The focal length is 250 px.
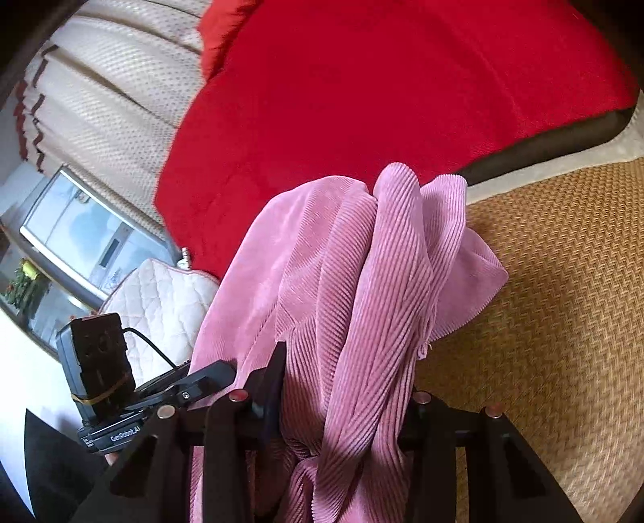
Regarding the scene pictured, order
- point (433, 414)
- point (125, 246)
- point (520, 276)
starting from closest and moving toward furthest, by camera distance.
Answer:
1. point (433, 414)
2. point (520, 276)
3. point (125, 246)

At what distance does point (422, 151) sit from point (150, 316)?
36.00 inches

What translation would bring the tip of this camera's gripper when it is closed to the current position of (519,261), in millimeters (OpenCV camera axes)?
(155, -53, 26)

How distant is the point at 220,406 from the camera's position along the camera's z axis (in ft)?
0.217

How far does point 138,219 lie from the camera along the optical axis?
1051mm

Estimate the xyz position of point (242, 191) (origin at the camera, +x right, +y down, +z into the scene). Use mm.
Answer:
(-172, -186, 465)

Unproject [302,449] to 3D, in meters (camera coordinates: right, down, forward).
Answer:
(-0.009, 0.063, 0.078)

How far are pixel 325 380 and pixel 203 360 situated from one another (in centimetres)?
12.6

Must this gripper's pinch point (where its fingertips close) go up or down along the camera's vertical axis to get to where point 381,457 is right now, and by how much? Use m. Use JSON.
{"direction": "down", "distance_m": 0.019}

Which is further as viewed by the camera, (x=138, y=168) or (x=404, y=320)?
(x=138, y=168)

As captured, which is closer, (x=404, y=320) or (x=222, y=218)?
(x=404, y=320)

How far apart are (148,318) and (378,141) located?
34.56 inches

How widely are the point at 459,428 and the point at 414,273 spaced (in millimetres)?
53

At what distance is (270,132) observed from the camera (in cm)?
35.9

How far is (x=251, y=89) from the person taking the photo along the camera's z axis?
1.089 feet

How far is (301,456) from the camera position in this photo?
7.6 centimetres

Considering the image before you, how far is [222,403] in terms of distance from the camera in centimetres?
6.8

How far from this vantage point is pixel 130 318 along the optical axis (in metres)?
0.690

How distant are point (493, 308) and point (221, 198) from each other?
56.5 cm

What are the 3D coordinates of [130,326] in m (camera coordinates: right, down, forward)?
(-0.707, 0.160, 0.673)

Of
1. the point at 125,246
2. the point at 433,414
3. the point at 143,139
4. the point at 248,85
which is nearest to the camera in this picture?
the point at 433,414

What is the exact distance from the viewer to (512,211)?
0.180 metres

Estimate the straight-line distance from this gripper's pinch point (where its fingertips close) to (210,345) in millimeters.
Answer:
94

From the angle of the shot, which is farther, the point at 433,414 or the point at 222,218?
the point at 222,218

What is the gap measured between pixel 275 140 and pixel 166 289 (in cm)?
69.1

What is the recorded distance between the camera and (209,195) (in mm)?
547

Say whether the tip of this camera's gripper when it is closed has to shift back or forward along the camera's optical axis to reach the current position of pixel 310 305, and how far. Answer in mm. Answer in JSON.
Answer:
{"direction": "back", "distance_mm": 30}
